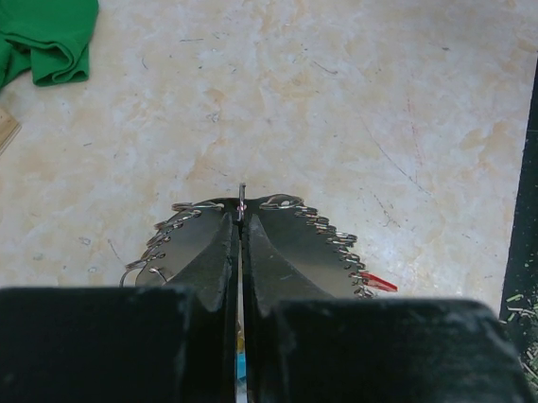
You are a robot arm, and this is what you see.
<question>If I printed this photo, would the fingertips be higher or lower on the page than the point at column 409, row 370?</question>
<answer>Higher.</answer>
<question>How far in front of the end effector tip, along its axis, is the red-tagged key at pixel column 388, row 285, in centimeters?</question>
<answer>3.5</answer>
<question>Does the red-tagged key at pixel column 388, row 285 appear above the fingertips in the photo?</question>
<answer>No.</answer>
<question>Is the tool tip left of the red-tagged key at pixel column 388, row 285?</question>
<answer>Yes.</answer>
